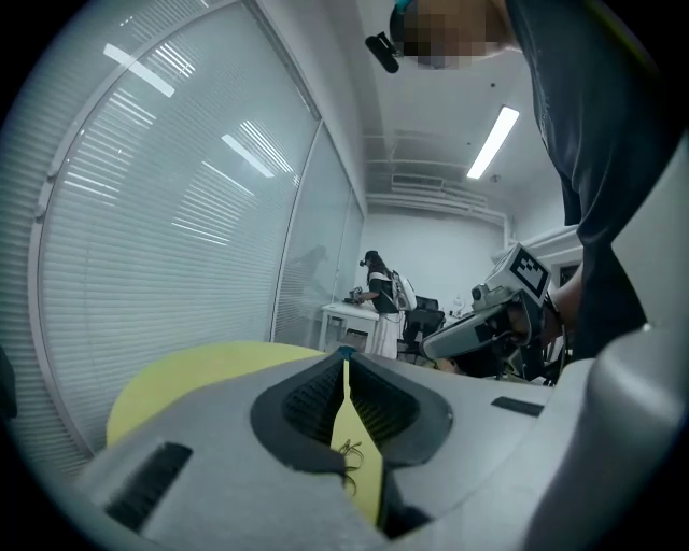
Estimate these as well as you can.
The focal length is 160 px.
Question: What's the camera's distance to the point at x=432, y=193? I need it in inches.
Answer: About 101.8 in.

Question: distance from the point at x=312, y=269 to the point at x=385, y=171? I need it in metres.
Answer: About 2.606 m.

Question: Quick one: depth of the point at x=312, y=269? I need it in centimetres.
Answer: About 148.3 cm.

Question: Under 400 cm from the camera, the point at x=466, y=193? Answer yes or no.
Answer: Yes.

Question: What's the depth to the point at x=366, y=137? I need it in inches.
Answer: About 85.4 in.

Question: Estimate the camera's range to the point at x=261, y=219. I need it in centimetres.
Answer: About 80.2 cm.

